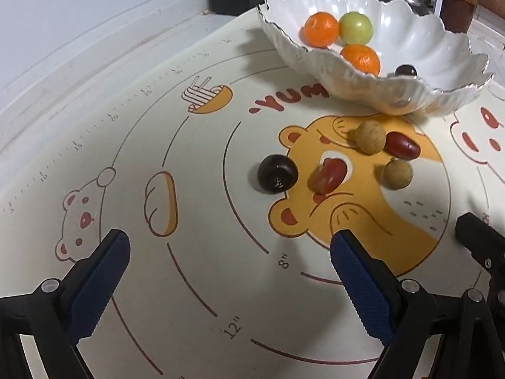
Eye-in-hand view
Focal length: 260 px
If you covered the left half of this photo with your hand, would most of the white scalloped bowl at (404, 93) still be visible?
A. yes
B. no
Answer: A. yes
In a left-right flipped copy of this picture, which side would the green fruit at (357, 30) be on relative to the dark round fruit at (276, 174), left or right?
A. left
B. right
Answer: A. left
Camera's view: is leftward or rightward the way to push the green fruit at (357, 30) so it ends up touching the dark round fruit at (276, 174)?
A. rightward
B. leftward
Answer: B. leftward
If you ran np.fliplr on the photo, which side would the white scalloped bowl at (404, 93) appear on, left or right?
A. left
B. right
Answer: A. left
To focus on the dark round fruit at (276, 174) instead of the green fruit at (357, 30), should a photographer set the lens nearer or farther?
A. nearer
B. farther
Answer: A. nearer
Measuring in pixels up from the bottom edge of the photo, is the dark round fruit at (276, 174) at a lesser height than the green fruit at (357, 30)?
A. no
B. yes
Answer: B. yes
